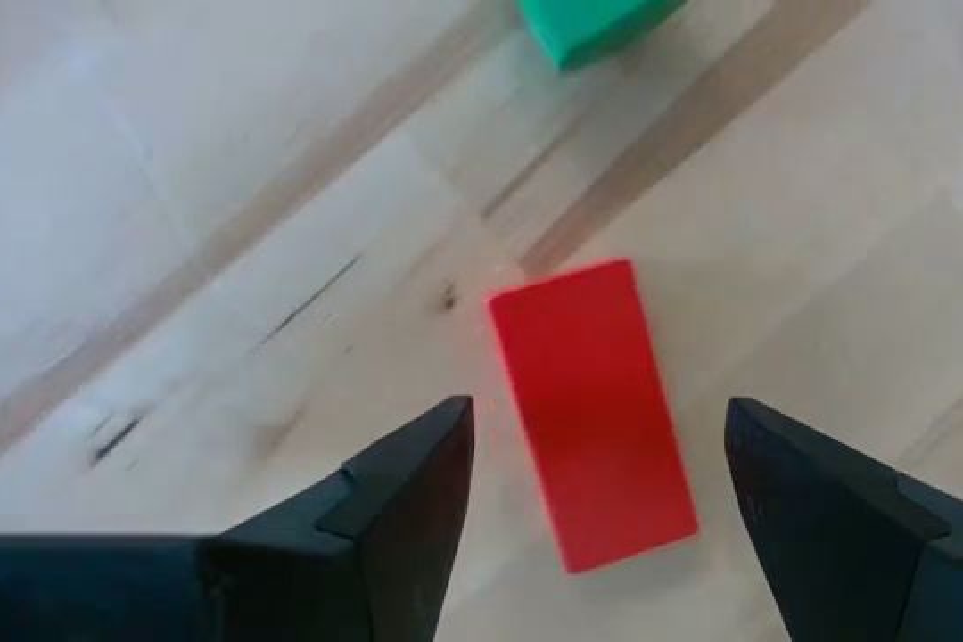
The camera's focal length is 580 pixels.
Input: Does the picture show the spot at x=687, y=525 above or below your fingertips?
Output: below
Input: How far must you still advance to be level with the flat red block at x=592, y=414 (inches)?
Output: 0.4 inches
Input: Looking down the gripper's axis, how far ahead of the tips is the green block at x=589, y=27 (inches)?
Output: 0.8 inches
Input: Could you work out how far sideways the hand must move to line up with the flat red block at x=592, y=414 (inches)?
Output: left by 0.1 inches
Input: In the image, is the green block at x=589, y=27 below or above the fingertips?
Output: above
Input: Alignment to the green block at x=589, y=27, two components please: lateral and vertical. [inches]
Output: left by 0.2 inches, up by 2.8 inches
